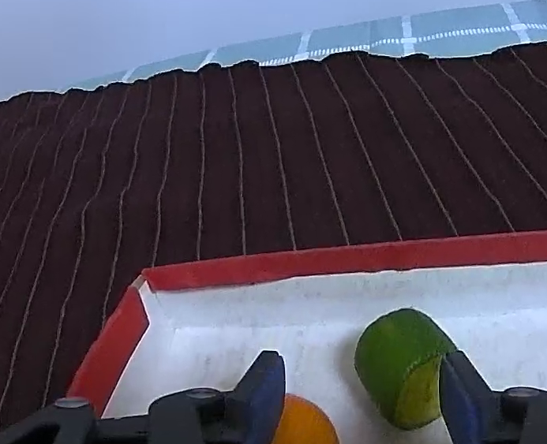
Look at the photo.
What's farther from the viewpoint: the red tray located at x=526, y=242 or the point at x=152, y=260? the point at x=152, y=260
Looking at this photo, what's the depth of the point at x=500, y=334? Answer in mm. 197 mm
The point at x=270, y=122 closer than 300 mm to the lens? no
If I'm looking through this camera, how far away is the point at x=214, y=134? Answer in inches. 15.0 in
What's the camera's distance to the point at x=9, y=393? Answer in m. 0.244 m
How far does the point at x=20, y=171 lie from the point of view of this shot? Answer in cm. 42.8 cm
